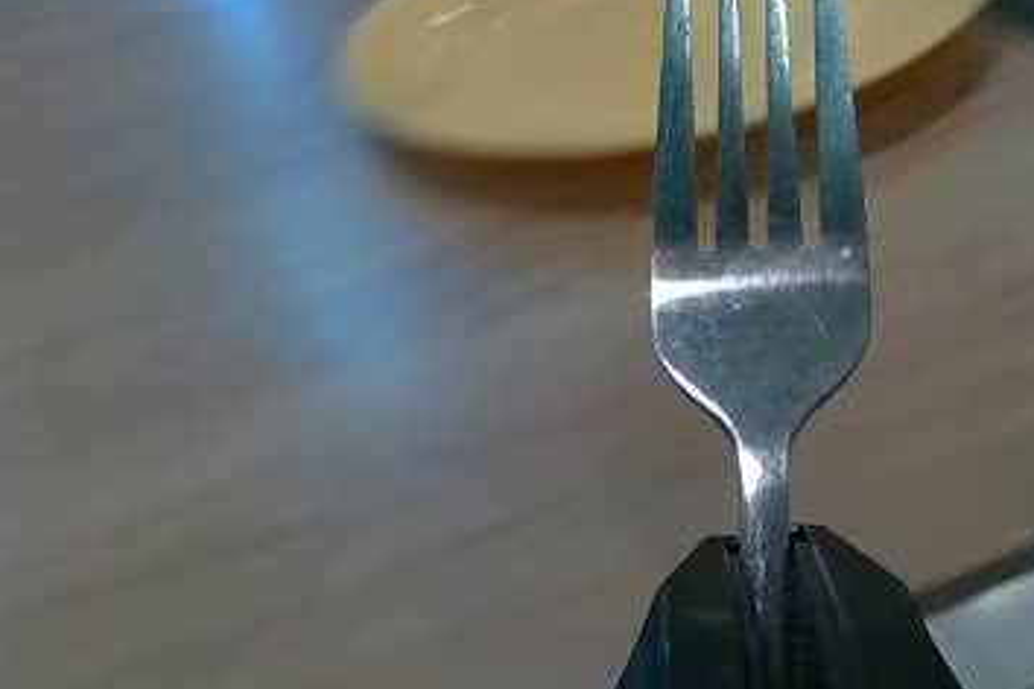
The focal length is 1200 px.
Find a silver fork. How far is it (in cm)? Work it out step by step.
Location: (760, 328)
Edge pixels: (652, 299), (868, 299)
Apparent span = 868 - 652 = 216 px
Actual span ~ 2.3 cm
Distance = focal length * actual span / apparent span = 1200 * 2.3 / 216 = 12.8 cm
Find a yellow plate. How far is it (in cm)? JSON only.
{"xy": [515, 51], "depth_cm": 39.9}
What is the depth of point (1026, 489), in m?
0.218
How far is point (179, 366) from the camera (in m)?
0.305
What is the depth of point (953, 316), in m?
0.261
